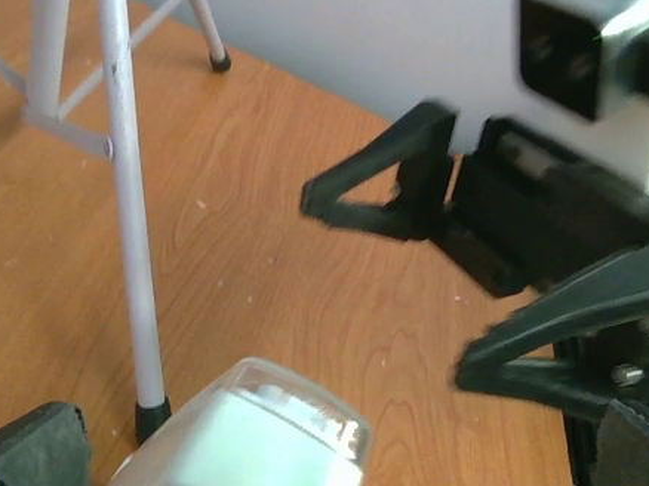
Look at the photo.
Question: If the gripper moves 25 cm in the direction it points, is it still short of the stand leg located at (153, 411), or not? Return a boolean.
Answer: False

Question: Could you work out how far sideways the hand has to go to line up with the stand leg located at (153, 411)? Tell me briefly.
Answer: It comes to 9.3 cm left.

